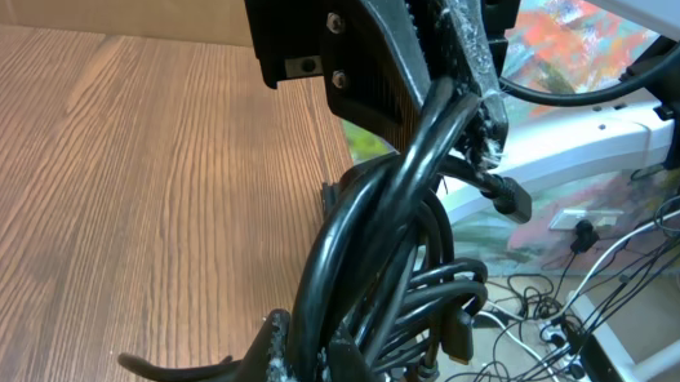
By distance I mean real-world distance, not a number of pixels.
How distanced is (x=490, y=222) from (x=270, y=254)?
3.671ft

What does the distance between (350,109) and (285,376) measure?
0.320ft

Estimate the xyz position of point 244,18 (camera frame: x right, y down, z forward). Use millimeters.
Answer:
(-184, -331, 789)

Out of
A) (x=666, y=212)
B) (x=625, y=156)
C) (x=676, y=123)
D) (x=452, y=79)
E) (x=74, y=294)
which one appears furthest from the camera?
(x=666, y=212)

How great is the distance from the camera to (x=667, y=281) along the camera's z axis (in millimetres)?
1813

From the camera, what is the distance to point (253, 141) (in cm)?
63.1

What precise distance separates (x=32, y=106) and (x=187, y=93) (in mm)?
224

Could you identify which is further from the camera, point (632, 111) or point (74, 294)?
point (74, 294)

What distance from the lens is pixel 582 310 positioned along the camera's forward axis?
159.0cm

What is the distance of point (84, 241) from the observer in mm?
449

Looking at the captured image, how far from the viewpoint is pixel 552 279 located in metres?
1.759

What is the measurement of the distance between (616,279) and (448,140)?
1.449 metres

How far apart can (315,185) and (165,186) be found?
0.658 feet

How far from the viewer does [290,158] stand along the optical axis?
62.2cm

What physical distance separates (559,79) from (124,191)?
3.268ft

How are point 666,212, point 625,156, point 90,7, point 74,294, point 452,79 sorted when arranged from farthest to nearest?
point 666,212 > point 90,7 > point 74,294 > point 625,156 > point 452,79

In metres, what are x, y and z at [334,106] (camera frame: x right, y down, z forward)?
(-0.002, -0.032, 0.159)

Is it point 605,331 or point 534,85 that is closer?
point 534,85

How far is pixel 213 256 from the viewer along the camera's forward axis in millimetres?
473

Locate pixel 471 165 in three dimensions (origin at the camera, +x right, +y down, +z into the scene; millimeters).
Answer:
(31, -6, 102)

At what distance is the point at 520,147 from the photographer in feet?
1.133

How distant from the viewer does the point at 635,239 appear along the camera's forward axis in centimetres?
118.1

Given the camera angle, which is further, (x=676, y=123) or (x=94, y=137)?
(x=94, y=137)
